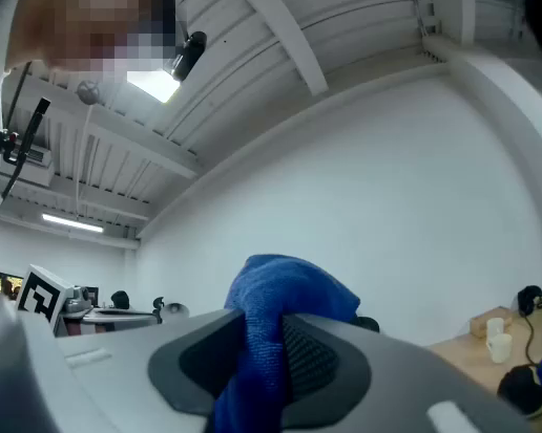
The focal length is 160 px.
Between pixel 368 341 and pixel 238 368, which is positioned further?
pixel 238 368

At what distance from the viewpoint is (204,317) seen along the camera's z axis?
76mm

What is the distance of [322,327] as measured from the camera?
0.068 metres

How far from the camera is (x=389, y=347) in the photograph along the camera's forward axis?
0.043m

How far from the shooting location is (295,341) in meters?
0.074

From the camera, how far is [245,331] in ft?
0.289

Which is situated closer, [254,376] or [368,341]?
[368,341]

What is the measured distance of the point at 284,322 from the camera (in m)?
0.090

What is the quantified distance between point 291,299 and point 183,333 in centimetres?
6.9

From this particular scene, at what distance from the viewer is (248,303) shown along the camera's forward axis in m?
0.095

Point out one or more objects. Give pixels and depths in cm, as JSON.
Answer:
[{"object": "cloth", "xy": [271, 369], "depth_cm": 7.4}]

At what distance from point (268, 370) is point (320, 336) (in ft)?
0.164

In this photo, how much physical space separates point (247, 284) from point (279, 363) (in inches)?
2.29

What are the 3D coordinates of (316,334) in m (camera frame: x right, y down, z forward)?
(0.022, 0.056, 0.062)

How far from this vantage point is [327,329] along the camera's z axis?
0.065m

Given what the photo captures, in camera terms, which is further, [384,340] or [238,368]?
[238,368]

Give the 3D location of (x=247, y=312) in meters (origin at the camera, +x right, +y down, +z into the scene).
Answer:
(-0.015, 0.063, 0.092)
